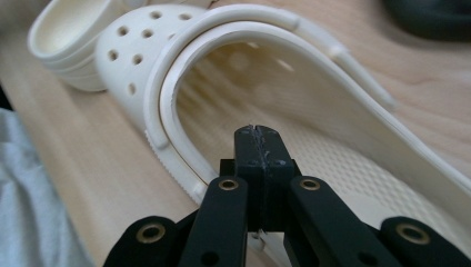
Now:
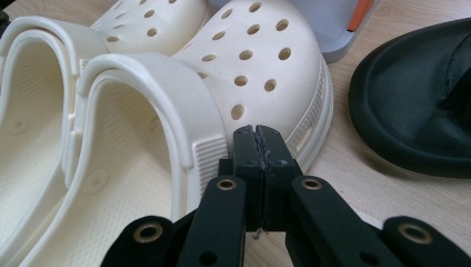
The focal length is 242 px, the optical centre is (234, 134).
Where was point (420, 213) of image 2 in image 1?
[426, 71]
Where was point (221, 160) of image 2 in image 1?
on the gripper
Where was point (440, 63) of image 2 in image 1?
out of view
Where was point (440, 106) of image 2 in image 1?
out of view
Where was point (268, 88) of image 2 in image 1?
out of view
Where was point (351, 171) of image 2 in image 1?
[372, 43]
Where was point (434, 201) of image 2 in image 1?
[441, 63]
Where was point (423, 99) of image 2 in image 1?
out of view
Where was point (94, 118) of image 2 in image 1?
out of view
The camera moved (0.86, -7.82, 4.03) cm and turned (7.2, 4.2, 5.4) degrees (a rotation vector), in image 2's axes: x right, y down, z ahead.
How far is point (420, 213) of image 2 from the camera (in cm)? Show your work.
In image 1: (426, 71)
Lens distortion: small
With the camera's turn undone = (426, 71) rotated by (-7.2, -4.2, -5.4) degrees = (389, 89)
Disparity in y = 89 - 213 = -124 px
Pixels from centre = 89 - 134 = -45 px
Depth = (focal length * move down - pixels from centre * move ahead) / disparity = (242 * (-7.82) - (-45) * 4.03) / (-124) = (-1892.44 - (-181.35)) / (-124) = -1711.09 / (-124) = 13.8 cm
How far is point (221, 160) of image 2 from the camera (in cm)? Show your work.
In image 1: it moves with the camera, so can't triangulate
Depth ~ 9.1 cm
